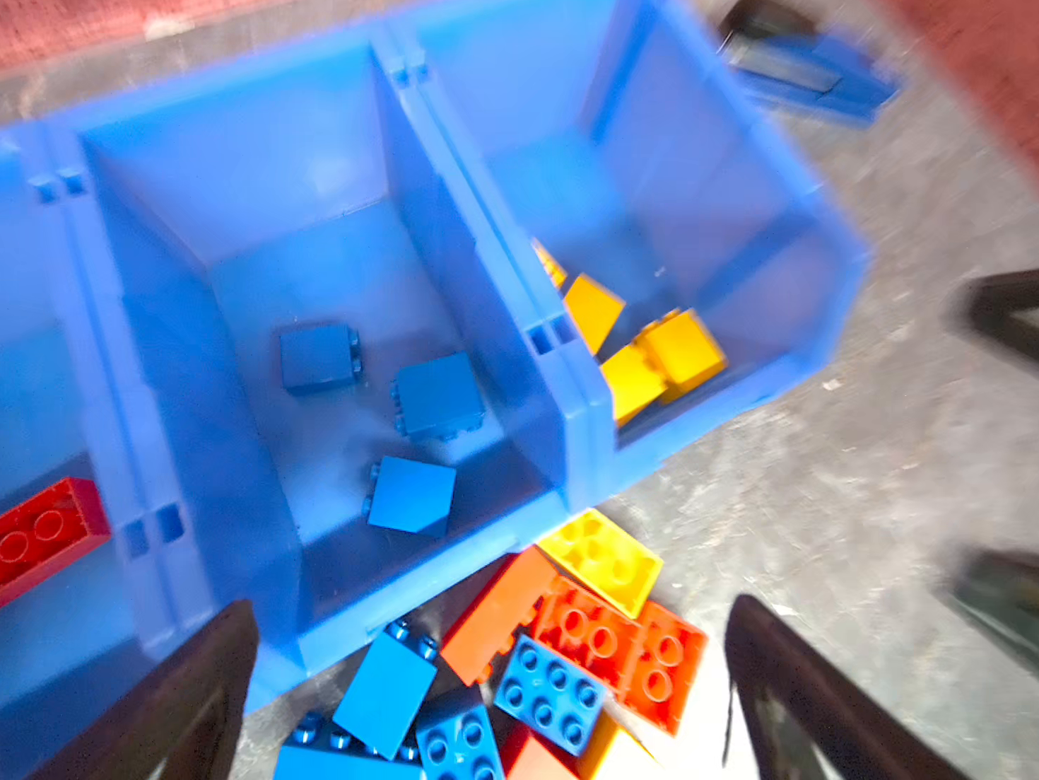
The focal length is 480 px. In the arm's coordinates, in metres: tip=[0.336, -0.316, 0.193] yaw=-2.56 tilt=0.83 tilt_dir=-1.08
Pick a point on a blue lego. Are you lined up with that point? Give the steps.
Blue lego: at (549, 693)
Going straight down, the gripper lands at: (463, 576)
Offset right in the picture ≈ 0.044 m
Offset up in the picture ≈ -0.051 m
Picture right, in the arm's axes = (cos(yaw), sin(yaw)) = (cos(-2.56), sin(-2.56)) = (-0.836, -0.549)
Picture up, in the arm's axes = (-sin(yaw), cos(yaw)) = (0.549, -0.836)
Move = offset right × picture right + offset up × picture up = 0.044 × (-0.836, -0.549) + (-0.051) × (0.549, -0.836) = (-0.065, 0.018) m
Target = tip + move = (0.336, -0.316) + (-0.065, 0.018) = (0.271, -0.298) m
Length of the move = √((-0.065)² + 0.018²) = 0.067 m
Lined up (within 0.02 m)? 0.067 ≥ 0.02, so no
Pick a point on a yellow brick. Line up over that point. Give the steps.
Yellow brick: at (591, 548)
Going straight down, the gripper lands at: (463, 576)
Offset right in the picture ≈ 0.069 m
Offset up in the picture ≈ 0.011 m
Picture right, in the arm's axes = (cos(yaw), sin(yaw)) = (cos(-2.56), sin(-2.56)) = (-0.836, -0.549)
Picture up, in the arm's axes = (-sin(yaw), cos(yaw)) = (0.549, -0.836)
Move = offset right × picture right + offset up × picture up = 0.069 × (-0.836, -0.549) + 0.011 × (0.549, -0.836) = (-0.052, -0.047) m
Target = tip + move = (0.336, -0.316) + (-0.052, -0.047) = (0.284, -0.363) m
Length of the move = √((-0.052)² + (-0.047)²) = 0.070 m
Lined up before moving (within 0.02 m)? 0.070 ≥ 0.02, so no
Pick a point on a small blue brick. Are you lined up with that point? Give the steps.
Small blue brick: at (319, 353)
Going straight down, the gripper lands at: (463, 576)
Offset right in the picture ≈ -0.084 m
Offset up in the picture ≈ 0.109 m
Picture right, in the arm's axes = (cos(yaw), sin(yaw)) = (cos(-2.56), sin(-2.56)) = (-0.836, -0.549)
Picture up, in the arm's axes = (-sin(yaw), cos(yaw)) = (0.549, -0.836)
Move = offset right × picture right + offset up × picture up = -0.084 × (-0.836, -0.549) + 0.109 × (0.549, -0.836) = (0.130, -0.045) m
Target = tip + move = (0.336, -0.316) + (0.130, -0.045) = (0.466, -0.361) m
Length of the move = √(0.130² + (-0.045)²) = 0.138 m
Lined up (within 0.02 m)? 0.138 ≥ 0.02, so no
